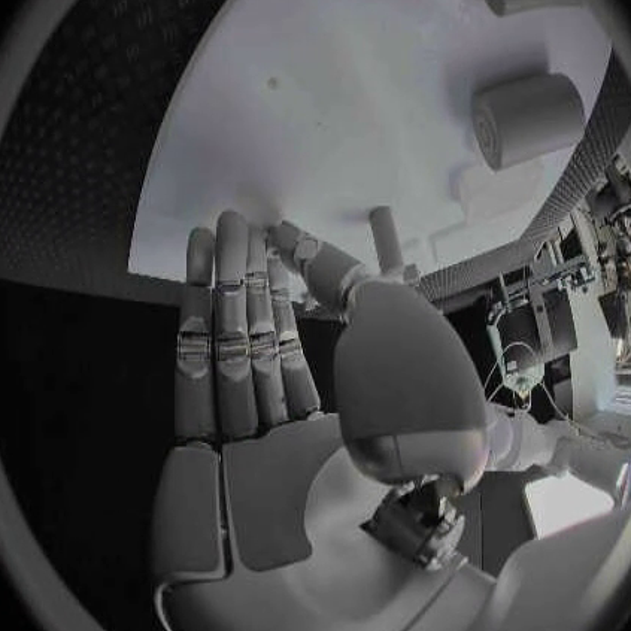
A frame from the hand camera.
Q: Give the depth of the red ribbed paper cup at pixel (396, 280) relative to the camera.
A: I don't see any red ribbed paper cup in this image.
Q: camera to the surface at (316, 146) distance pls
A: About 8.5 centimeters from the camera.
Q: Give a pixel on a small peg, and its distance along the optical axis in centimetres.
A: (388, 239), 11.7 centimeters
